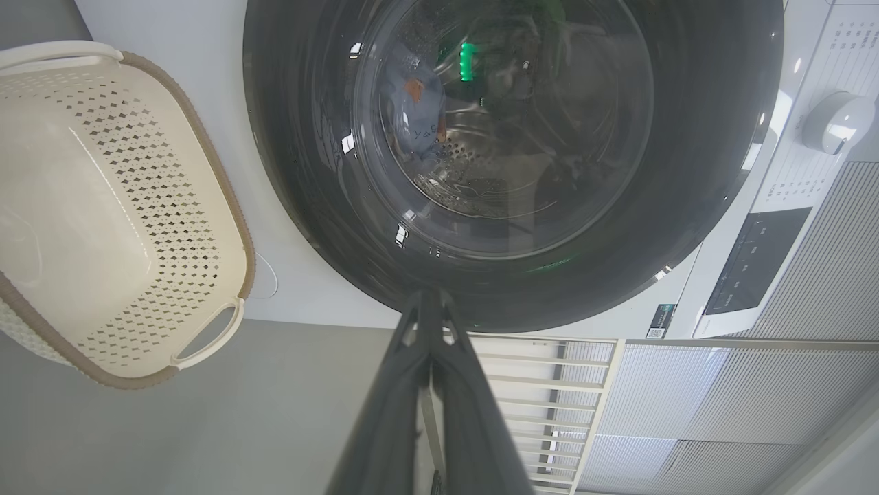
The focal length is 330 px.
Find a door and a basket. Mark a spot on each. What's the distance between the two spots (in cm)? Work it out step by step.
Door: pixel (700, 172), depth ~ 28.5 cm
Basket: pixel (226, 205), depth ~ 40.8 cm
Offset in the image plane ~ 49.5 cm
Depth offset = 40.8 - 28.5 = 12.3 cm
Distance = sqrt(offset in the image plane**2 + depth offset**2) = sqrt(49.5**2 + 12.3**2) = 51.0 cm
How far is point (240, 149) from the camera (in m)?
0.38
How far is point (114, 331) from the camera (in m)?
0.35
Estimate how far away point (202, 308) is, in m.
0.40
